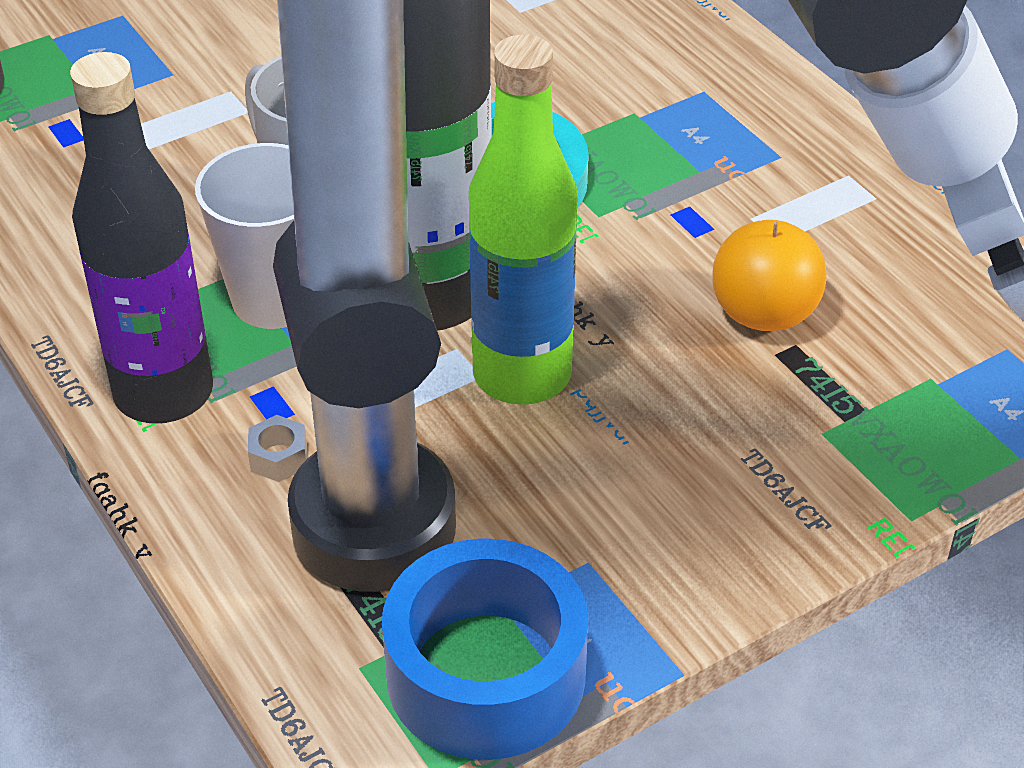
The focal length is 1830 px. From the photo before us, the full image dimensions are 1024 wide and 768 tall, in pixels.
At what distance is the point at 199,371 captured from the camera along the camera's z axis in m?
1.068

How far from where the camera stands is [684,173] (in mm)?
1236

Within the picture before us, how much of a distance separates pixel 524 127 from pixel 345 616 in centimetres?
27.5

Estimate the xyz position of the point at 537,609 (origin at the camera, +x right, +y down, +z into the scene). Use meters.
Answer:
(0.013, 0.117, 0.955)

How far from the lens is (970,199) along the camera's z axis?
869 millimetres

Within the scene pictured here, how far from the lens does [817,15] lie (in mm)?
742

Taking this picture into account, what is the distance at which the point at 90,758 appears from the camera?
1.616m

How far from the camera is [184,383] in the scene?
106.1cm

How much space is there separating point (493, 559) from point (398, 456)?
7.2 cm

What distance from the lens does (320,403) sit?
91.8 cm

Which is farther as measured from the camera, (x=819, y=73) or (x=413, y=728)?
(x=819, y=73)

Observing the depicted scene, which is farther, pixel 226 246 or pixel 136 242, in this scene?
pixel 226 246

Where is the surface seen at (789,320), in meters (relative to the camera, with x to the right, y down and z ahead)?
(0.166, -0.038, 1.100)

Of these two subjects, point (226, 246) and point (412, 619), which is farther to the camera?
point (226, 246)

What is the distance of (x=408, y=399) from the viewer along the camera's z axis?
92.8 cm

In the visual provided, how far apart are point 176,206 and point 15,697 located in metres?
0.816

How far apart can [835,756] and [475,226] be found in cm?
79.9
